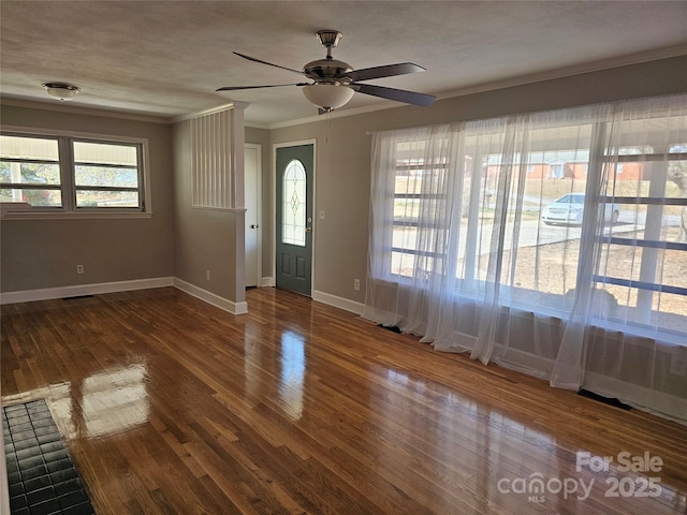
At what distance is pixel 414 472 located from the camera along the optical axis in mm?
2369

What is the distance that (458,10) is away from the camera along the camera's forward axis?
7.68 feet

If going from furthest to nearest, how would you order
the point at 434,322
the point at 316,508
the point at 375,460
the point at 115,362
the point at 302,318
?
1. the point at 302,318
2. the point at 434,322
3. the point at 115,362
4. the point at 375,460
5. the point at 316,508

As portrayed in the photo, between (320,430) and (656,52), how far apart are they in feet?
10.9

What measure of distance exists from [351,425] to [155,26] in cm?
276

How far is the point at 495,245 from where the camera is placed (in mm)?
3896

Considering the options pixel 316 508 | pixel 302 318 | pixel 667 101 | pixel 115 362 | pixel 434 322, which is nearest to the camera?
pixel 316 508

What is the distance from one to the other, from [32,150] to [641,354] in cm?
672

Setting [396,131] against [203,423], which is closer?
[203,423]

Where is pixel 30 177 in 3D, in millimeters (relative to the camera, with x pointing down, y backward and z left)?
(-993, -5480, 3887)

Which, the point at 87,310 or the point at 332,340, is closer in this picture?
the point at 332,340

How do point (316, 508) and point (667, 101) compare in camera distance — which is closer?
point (316, 508)

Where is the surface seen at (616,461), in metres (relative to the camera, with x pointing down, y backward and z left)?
(1.18, -2.54, -1.57)

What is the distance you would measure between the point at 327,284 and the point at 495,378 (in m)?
2.77

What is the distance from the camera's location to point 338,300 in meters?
5.73

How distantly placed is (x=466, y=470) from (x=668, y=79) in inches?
112

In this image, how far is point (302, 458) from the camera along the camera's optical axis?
247 cm

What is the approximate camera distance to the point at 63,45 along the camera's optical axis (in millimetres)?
3074

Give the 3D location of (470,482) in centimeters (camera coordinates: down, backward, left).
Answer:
(118, -231, -67)

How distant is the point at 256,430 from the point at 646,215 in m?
3.00

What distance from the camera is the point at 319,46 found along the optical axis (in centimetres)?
298

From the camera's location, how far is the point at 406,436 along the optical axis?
107 inches

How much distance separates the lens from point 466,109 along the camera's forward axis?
4.15 metres
